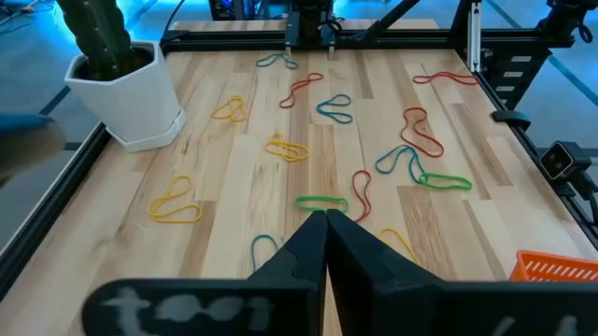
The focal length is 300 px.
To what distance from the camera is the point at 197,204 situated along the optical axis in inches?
17.20

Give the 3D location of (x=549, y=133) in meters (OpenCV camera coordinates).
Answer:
(1.361, -0.203, 1.636)

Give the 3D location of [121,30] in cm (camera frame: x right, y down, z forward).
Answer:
(-25.0, -19.6, 41.6)

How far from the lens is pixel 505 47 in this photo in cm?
74.4

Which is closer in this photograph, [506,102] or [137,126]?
[137,126]

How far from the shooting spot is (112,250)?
38.9 cm

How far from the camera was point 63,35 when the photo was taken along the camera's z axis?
273.7 centimetres

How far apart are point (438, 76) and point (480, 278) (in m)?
0.466

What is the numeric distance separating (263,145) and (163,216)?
0.194 metres

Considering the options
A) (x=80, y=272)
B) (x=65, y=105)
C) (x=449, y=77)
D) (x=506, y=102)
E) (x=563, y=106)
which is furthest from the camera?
(x=65, y=105)

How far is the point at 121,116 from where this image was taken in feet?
1.510

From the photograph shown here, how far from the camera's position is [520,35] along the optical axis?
0.753 meters

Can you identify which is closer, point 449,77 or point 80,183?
point 80,183

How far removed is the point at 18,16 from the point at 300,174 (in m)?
4.105

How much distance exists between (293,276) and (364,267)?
0.016 m

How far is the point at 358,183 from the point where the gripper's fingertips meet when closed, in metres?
0.359

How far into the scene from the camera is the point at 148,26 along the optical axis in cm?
274.0

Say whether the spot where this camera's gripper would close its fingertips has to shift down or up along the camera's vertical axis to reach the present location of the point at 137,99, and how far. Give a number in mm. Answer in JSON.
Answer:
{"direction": "up", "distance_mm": 126}

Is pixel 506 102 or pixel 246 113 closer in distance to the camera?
pixel 246 113

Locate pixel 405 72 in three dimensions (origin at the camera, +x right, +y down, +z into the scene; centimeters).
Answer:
(23.4, -22.2, 67.8)

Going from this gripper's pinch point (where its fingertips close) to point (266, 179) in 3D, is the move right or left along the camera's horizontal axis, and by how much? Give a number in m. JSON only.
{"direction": "left", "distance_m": 0.063}

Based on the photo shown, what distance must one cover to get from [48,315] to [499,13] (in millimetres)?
3652

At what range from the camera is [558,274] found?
318mm

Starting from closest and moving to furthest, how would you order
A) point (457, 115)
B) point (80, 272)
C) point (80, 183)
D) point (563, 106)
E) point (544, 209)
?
1. point (80, 272)
2. point (544, 209)
3. point (80, 183)
4. point (457, 115)
5. point (563, 106)

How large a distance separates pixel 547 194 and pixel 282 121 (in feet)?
1.421

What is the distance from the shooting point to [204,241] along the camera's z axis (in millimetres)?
398

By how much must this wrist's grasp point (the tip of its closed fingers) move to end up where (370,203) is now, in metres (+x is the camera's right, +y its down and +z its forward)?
(0.090, 0.027, 0.325)
